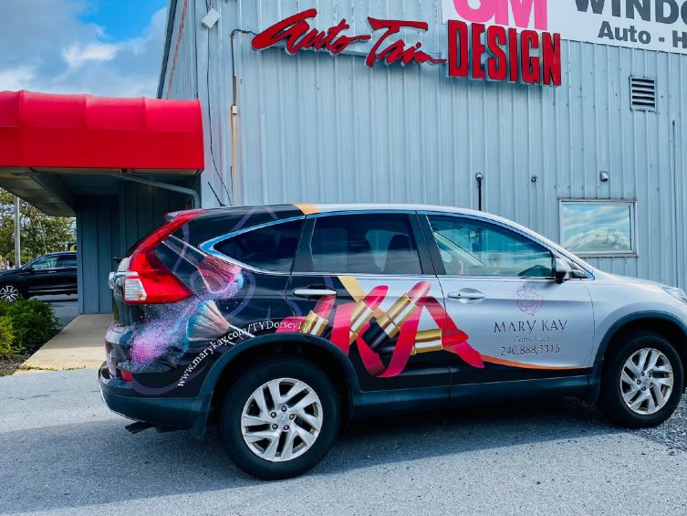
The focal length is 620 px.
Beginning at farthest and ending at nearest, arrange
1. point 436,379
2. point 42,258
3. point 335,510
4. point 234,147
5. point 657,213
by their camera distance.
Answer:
point 42,258
point 657,213
point 234,147
point 436,379
point 335,510

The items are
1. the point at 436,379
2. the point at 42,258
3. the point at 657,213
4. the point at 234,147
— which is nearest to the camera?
the point at 436,379

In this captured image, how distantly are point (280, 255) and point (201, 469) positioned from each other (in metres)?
1.56

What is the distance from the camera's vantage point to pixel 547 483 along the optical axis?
376 cm

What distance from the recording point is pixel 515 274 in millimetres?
4536

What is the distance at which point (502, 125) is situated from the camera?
11.3 meters

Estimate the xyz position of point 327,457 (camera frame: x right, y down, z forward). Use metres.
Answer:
(-0.11, 1.41, 4.37)

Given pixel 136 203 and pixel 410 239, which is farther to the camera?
pixel 136 203

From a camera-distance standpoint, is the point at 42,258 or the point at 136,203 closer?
the point at 136,203

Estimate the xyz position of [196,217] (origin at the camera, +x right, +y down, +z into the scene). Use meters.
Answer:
(-0.96, -0.26, 4.05)

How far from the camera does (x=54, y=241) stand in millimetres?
41901

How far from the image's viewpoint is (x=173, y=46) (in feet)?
49.4

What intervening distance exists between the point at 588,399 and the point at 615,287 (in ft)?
2.93

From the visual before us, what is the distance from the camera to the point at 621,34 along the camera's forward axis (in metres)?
12.1

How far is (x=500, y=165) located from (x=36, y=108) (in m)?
7.64

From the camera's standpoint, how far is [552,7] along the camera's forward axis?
11519mm

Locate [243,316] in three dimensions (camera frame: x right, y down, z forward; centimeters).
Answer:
(-62, 36, 382)

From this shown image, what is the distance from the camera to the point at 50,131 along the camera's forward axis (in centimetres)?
882

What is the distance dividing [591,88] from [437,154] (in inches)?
143

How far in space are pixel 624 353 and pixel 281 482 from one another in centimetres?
276

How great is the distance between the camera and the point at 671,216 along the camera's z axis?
40.8 feet

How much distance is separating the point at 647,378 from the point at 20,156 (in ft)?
27.3

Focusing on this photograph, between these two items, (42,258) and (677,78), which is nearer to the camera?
(677,78)
